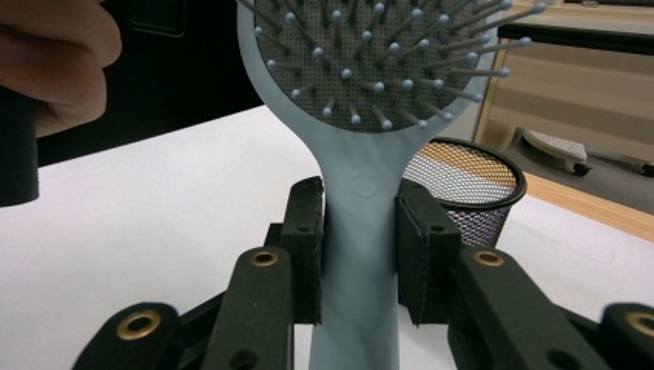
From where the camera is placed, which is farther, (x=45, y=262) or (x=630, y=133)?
(x=630, y=133)

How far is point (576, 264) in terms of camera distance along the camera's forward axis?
280mm

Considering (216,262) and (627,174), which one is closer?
(216,262)

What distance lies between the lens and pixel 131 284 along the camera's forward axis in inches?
9.97

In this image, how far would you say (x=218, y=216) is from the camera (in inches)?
12.82

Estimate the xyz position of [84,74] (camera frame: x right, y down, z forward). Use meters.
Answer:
(-0.084, -0.038, 0.116)

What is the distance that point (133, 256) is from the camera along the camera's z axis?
0.912ft

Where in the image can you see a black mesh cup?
(466, 191)

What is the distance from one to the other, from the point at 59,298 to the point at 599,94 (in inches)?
57.05

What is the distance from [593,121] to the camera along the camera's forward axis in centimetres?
114.9

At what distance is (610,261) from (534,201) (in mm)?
89

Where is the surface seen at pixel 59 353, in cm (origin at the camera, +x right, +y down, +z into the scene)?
(-16.5, 10.5, 20.6)

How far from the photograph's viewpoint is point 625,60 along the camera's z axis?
3.354ft

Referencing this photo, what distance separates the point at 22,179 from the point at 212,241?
0.625ft

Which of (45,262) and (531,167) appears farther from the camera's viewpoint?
(531,167)

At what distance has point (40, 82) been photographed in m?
0.107

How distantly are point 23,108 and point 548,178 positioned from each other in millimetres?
1883

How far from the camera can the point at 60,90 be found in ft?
0.366
